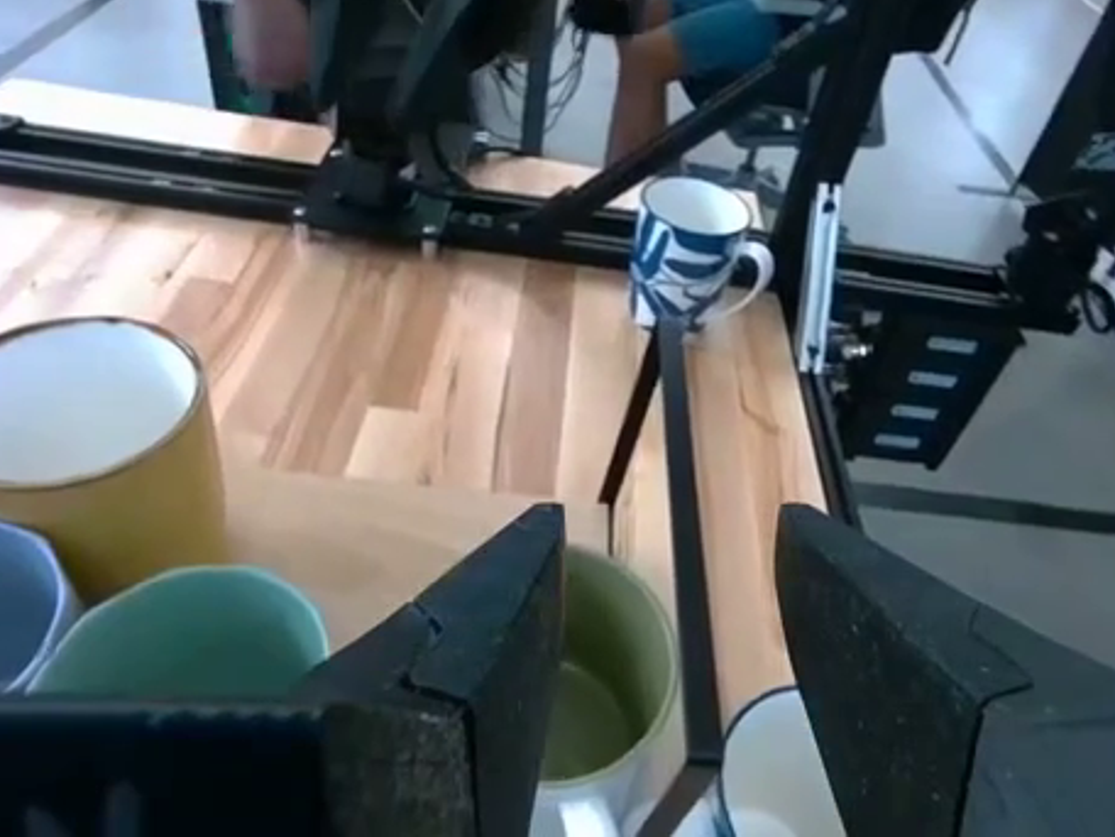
Prompt: If a box is put right beside the yellow mug at pixel (57, 422) on its left-hand side in the picture, is it horizontally closer to the handle at pixel (754, 250) than the yellow mug at pixel (57, 422) is?
(a) yes
(b) no
Response: b

Prompt: If the yellow mug at pixel (57, 422) started tipping sideways toward the handle at pixel (754, 250), which side of the yellow mug at pixel (57, 422), right or left as the camera sees it, would need a brace?
(a) left
(b) right
Response: b

Prompt: Suppose the picture is spun 180°: on which side of the blue-flowered mug at pixel (693, 214) does the teal-green mug at pixel (209, 632) land, right or left?
(a) right
(b) left
Response: a

Prompt: If this photo were cut into a left photo and a right photo, which one, left or right, would the teal-green mug at pixel (209, 632) mostly fit into?
(a) left
(b) right
Response: a

Prompt: Which direction should the handle at pixel (754, 250) be pushed, toward the camera or away from the camera, so it ends up the same distance from the lens as the yellow mug at pixel (57, 422)?
(a) away from the camera
(b) toward the camera
Response: b

Prompt: If a second camera were placed far out along the first camera's view direction, facing back at it, which object would it see as closer, the teal-green mug at pixel (209, 632) or the blue-flowered mug at pixel (693, 214)?
(a) the teal-green mug
(b) the blue-flowered mug
Response: b

